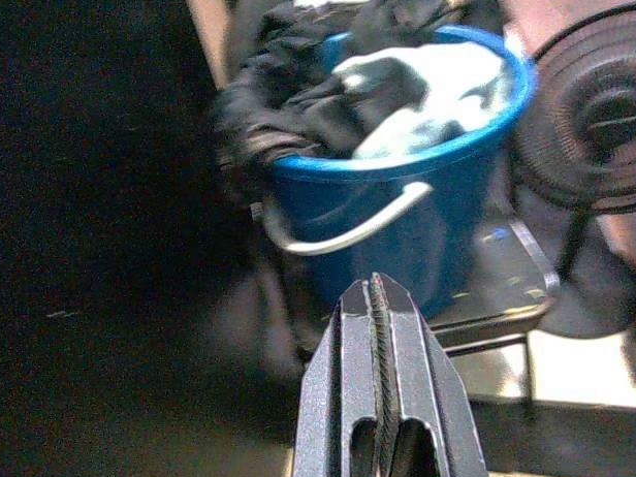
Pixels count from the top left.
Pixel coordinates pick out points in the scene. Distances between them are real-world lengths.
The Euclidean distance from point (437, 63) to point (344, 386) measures 17.5 in.
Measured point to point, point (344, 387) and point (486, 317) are 20.7 in apart.
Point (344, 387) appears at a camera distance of 2.9 in.
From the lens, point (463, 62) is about 17.3 in away.
